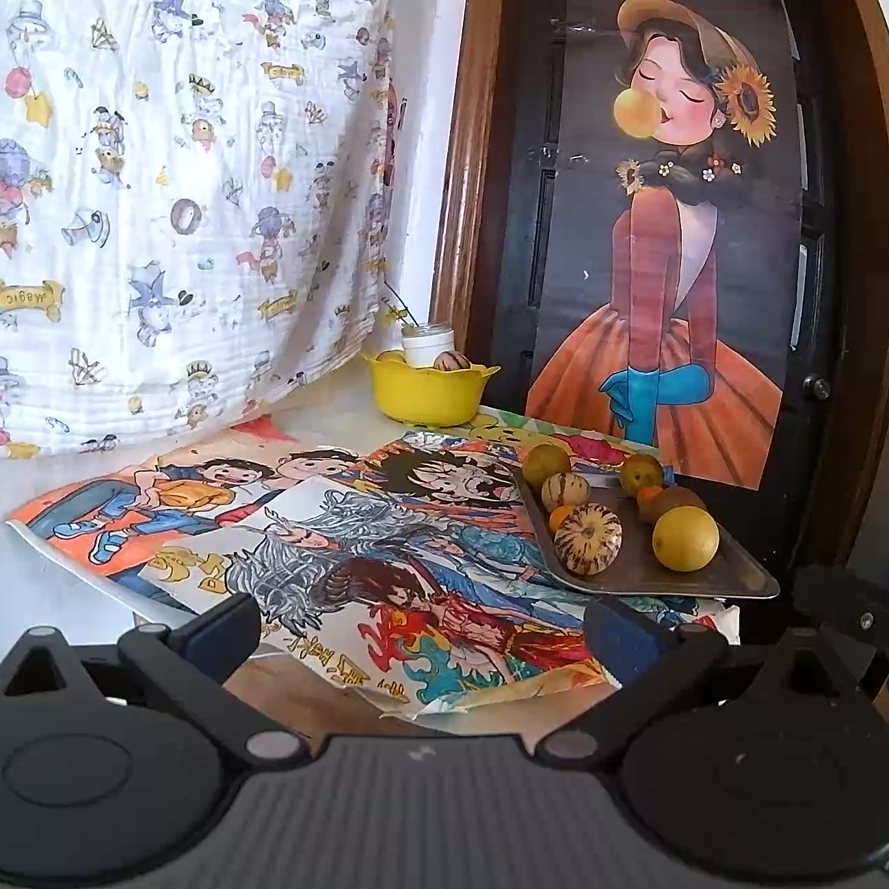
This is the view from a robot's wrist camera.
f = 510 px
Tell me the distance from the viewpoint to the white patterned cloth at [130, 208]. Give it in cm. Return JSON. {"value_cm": 32.7}
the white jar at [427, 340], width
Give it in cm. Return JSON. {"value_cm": 7.8}
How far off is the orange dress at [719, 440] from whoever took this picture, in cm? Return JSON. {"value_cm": 101.7}
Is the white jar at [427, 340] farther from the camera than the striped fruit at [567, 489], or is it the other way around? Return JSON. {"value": "white jar"}
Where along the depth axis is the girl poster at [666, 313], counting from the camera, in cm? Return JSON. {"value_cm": 98.3}
